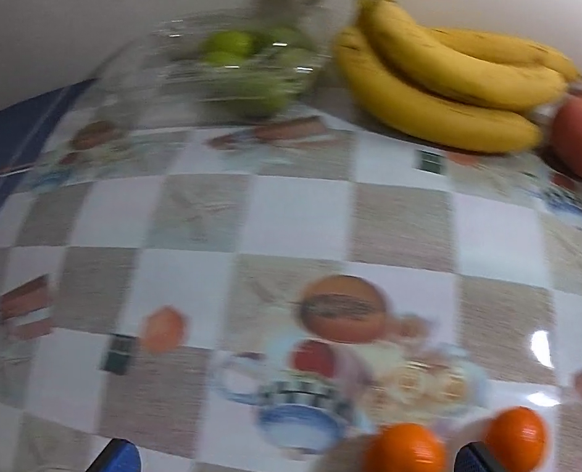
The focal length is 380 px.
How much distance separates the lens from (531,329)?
18.6 centimetres

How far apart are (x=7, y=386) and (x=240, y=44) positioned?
0.347 meters

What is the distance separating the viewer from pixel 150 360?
0.198 meters

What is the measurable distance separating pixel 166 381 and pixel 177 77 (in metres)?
0.232

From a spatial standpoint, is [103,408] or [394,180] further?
[394,180]

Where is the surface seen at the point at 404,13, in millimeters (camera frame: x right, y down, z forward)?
(83, -177, 247)

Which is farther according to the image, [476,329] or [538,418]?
[476,329]

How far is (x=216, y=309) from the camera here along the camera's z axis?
0.212 m

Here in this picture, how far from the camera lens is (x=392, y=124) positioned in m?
0.272

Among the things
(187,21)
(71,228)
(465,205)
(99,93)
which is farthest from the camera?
(99,93)

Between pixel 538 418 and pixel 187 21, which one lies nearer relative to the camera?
pixel 538 418

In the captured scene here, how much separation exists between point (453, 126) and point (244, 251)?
0.567 ft

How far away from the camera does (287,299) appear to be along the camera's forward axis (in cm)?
21.1

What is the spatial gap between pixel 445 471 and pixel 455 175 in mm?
193

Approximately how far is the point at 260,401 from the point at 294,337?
1.54 inches

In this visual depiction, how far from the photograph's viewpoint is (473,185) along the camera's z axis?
0.246m

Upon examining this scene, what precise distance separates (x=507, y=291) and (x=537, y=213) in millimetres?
75

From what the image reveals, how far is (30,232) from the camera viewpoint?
0.265m

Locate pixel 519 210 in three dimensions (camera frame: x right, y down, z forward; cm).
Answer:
(15.7, -2.7, 23.2)

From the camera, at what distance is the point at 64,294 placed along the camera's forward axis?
0.230m

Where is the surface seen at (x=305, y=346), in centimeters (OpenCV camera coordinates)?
(0.8, 5.9, 19.5)

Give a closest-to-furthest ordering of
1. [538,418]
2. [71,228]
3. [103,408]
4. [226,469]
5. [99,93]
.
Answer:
[538,418] → [226,469] → [103,408] → [71,228] → [99,93]

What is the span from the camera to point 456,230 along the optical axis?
22.5cm
